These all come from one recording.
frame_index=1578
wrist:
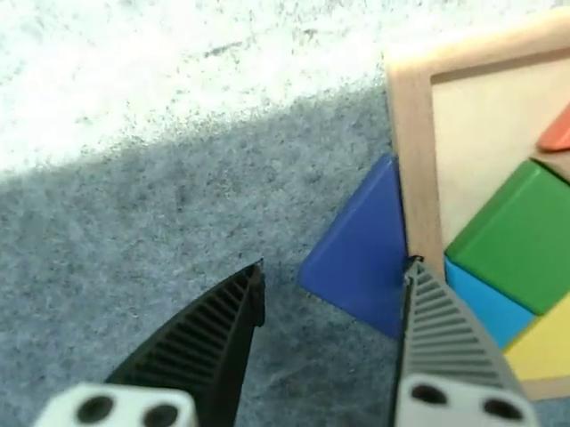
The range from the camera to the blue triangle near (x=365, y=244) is 12.0cm.
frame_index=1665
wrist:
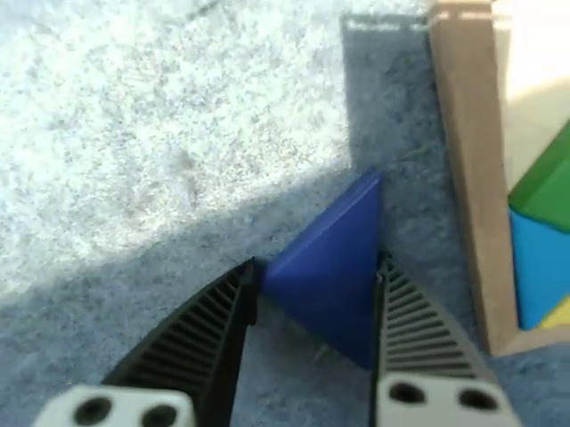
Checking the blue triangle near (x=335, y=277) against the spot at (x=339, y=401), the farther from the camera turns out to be the spot at (x=339, y=401).
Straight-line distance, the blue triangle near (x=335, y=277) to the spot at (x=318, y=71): 5.6cm.
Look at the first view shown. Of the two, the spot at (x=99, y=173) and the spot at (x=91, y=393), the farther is the spot at (x=99, y=173).
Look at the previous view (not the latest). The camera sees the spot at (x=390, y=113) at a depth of 10.9cm.
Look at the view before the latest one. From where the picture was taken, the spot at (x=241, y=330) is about 10.4cm away.
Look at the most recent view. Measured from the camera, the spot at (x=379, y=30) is 9.0cm away.
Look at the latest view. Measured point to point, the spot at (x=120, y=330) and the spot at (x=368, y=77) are 10.9cm apart.
